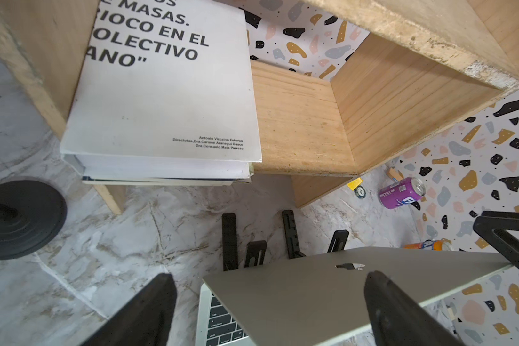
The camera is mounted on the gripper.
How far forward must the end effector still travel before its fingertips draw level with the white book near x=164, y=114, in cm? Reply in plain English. In the pointing direction, the distance still to close between the jaws and the white book near x=164, y=114 is 12.6 centimetres.
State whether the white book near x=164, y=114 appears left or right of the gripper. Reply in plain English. To reach the white book near x=164, y=114, the hand has to go left.
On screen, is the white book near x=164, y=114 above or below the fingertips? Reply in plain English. The white book near x=164, y=114 appears above the fingertips in the image.
